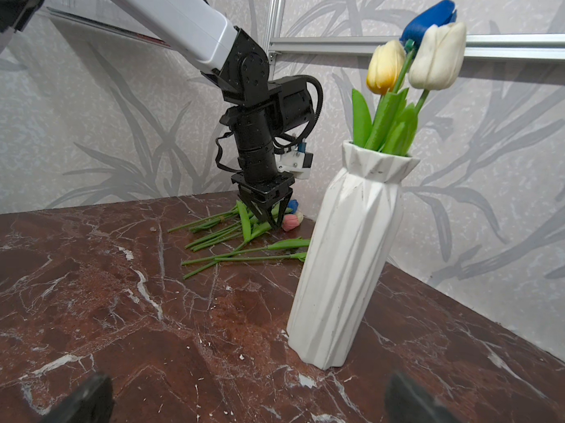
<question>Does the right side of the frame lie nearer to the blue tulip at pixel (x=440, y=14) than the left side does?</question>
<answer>yes</answer>
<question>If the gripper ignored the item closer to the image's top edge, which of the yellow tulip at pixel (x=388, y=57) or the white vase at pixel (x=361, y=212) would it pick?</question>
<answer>the white vase</answer>
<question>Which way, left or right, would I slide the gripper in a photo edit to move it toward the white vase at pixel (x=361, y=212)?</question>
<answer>right</answer>
